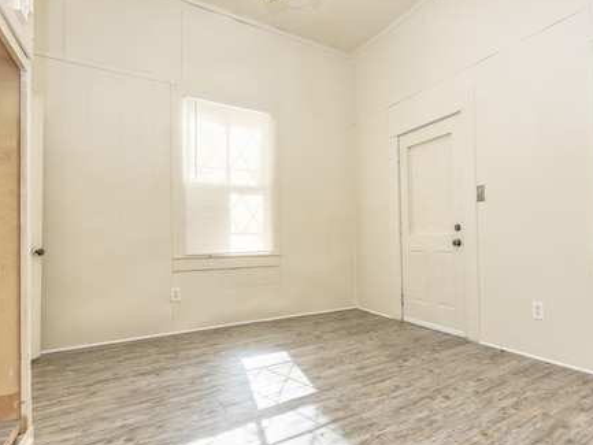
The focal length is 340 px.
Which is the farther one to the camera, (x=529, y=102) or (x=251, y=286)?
(x=251, y=286)

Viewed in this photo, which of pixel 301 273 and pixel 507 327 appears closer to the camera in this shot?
pixel 507 327

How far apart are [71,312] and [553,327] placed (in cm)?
373

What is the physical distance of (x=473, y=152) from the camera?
2765 millimetres

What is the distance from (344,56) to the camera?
445 centimetres

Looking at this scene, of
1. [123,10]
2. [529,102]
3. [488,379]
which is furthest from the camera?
[123,10]

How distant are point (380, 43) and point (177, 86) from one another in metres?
2.26

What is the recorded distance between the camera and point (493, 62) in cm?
263

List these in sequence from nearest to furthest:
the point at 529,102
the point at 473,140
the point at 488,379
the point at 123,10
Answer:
the point at 488,379
the point at 529,102
the point at 473,140
the point at 123,10

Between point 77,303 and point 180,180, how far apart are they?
134cm

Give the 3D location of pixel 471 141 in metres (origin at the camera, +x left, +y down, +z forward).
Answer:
(-1.50, -0.68, 2.78)

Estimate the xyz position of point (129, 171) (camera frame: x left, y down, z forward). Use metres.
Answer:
(1.44, -0.43, 3.35)

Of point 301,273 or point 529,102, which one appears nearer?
point 529,102

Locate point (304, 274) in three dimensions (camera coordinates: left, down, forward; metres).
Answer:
(-0.13, 0.62, 4.01)

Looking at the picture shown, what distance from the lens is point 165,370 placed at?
8.12 feet

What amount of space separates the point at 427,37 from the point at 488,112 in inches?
44.8

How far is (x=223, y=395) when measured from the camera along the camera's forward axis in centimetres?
204

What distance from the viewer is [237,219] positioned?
3741mm

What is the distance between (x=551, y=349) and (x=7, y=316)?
9.74ft

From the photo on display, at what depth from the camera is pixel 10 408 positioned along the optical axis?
141 cm

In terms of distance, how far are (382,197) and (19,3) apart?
10.5 feet

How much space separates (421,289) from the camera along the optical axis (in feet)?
10.9

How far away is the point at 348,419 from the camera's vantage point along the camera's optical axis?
5.36 feet
